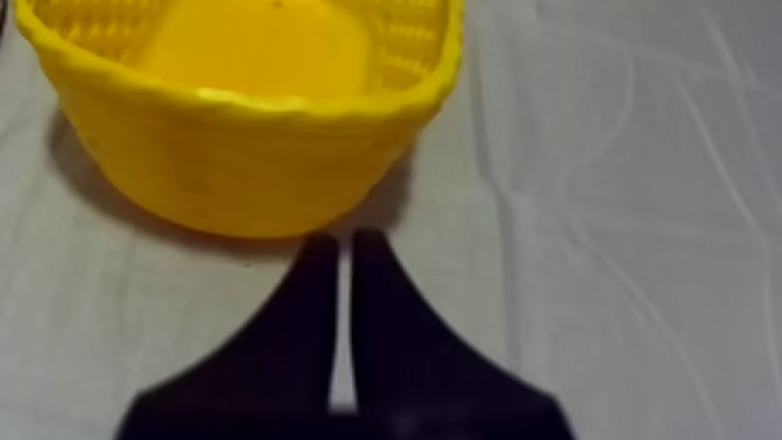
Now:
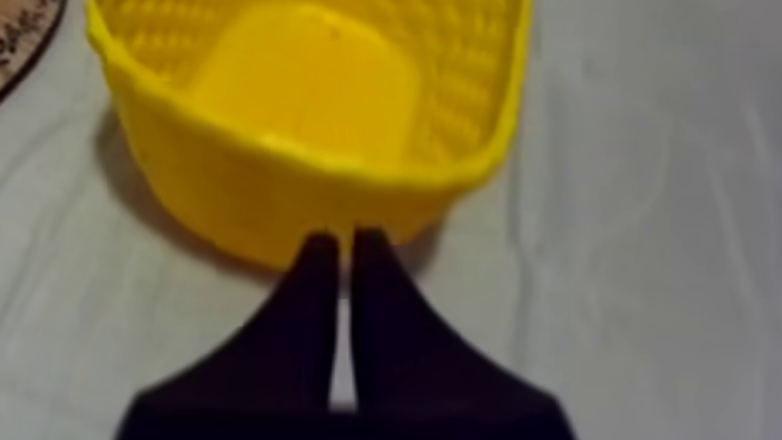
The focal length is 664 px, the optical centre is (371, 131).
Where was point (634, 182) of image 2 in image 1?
[604, 110]
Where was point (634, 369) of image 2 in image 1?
[633, 295]
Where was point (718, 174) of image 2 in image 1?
[689, 92]
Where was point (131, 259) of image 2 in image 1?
[97, 253]
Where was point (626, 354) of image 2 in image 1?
[622, 281]
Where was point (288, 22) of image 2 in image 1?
[228, 1]
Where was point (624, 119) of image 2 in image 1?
[584, 51]
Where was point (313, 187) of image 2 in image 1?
[260, 139]
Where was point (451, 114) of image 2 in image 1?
[402, 62]
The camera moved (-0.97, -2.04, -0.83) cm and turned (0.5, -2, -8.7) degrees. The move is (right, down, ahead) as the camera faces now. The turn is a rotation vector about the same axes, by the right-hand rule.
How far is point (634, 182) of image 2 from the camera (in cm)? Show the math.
Match in image 1: (604, 110)
Lens distortion: too large to triangulate
Depth by eye ≈ 42.9 cm
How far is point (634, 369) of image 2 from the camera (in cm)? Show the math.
Match in image 1: (633, 295)
Lens distortion: too large to triangulate
Depth by eye ≈ 33.4 cm
